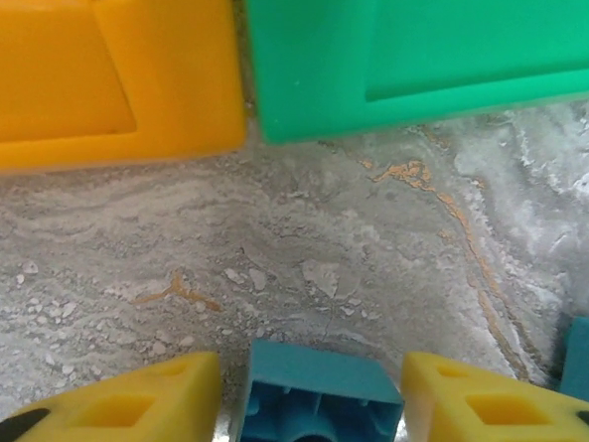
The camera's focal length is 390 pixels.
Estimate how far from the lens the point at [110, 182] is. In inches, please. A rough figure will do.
About 4 inches
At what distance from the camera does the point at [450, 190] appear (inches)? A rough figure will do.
About 4 inches
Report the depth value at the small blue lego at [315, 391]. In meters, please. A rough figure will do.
About 0.08 meters
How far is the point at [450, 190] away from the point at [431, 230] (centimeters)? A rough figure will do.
About 1 centimeter
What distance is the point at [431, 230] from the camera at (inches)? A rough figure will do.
About 4 inches
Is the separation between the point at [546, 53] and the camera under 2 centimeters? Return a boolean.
False
